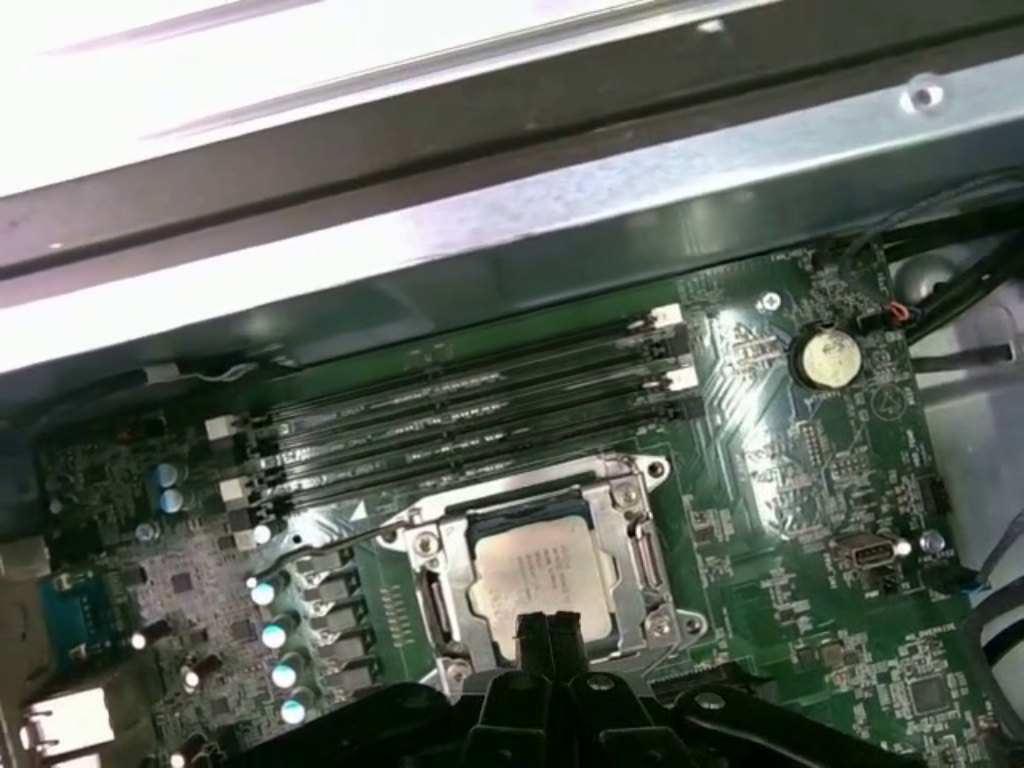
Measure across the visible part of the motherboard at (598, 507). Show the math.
Physical span ~ 30.9 cm
Endpoints: (50, 508), (948, 507)
Apparent span = sqrt((948 - 50)**2 + (508 - 507)**2) = 898 px
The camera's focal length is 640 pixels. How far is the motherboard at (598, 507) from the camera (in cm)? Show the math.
Distance from the camera = focal length * physical span / apparent span = 640 * 30.9 / 898 = 22.0 cm
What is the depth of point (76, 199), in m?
0.069
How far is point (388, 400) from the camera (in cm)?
22.0
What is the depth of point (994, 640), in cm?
22.8
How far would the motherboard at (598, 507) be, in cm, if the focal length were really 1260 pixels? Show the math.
Distance from the camera = focal length * physical span / apparent span = 1260 * 30.9 / 898 = 43.4 cm
